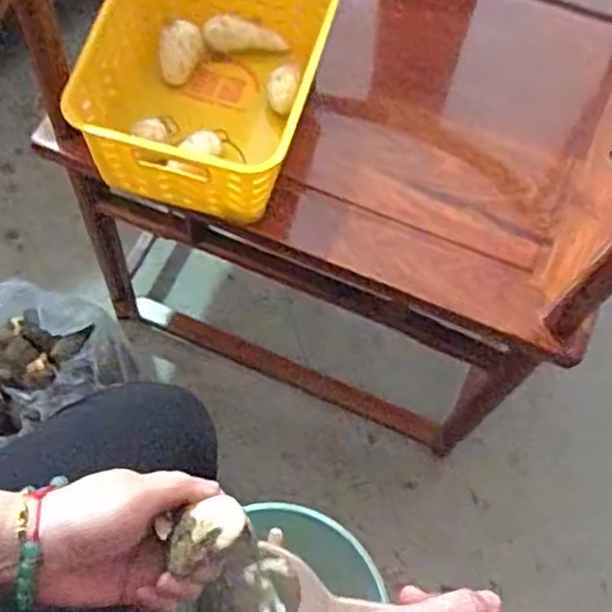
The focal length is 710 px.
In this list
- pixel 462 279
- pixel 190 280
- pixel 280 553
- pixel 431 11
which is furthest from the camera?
pixel 190 280

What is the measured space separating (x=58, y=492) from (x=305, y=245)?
386mm

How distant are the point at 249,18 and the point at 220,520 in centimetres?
54.3

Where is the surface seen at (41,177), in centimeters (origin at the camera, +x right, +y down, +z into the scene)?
(-43.8, -20.4, 117.2)

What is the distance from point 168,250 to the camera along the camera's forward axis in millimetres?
1065

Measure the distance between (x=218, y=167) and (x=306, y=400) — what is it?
0.489 metres

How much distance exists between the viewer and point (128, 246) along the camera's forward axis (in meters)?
1.027

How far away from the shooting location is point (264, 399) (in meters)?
1.017

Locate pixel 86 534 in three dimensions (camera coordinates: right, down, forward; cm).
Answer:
(-11.8, 12.2, 35.5)

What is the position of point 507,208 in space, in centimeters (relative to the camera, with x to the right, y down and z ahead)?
(18.7, -8.5, 73.3)

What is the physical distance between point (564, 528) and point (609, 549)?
0.068m

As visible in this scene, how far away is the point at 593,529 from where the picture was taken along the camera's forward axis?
1.035 m

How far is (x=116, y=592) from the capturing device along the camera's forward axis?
1.244ft

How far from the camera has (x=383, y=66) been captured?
0.929 m

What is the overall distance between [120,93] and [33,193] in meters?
0.492

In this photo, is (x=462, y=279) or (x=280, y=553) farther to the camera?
(x=462, y=279)

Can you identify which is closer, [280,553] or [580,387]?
[280,553]

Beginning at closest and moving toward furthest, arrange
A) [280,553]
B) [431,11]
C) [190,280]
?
1. [280,553]
2. [431,11]
3. [190,280]

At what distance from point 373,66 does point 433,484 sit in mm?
542

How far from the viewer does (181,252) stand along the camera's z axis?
1081mm

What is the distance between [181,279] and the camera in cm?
108.0

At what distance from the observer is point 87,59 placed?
2.183 ft

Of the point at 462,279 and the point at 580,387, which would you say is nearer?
the point at 462,279
